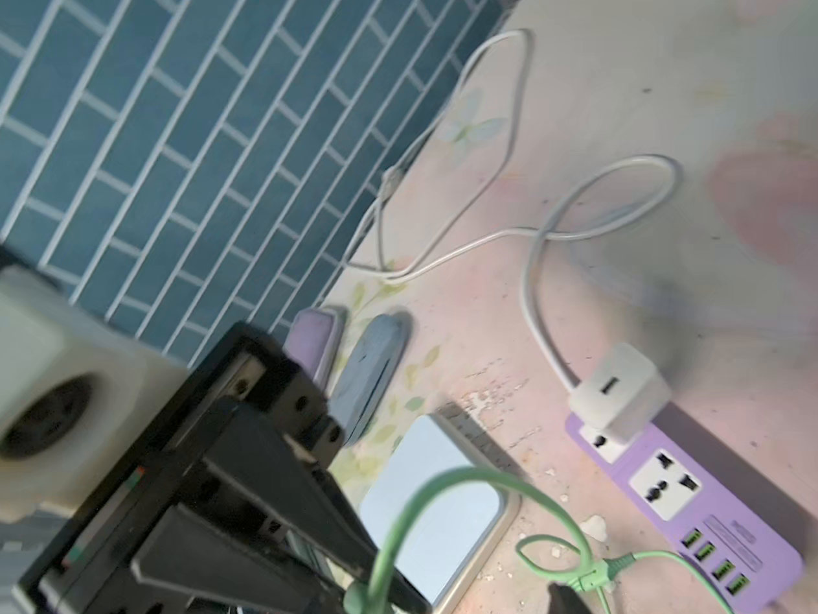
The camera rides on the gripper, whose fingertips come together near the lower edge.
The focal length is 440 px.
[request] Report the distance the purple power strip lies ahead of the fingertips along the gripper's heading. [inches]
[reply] 6.0 inches
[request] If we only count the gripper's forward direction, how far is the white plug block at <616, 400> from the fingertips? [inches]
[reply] 7.0 inches
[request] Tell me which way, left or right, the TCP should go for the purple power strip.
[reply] Right
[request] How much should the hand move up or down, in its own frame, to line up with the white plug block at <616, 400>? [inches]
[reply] Down: 2.4 inches
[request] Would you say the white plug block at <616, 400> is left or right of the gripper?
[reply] Right
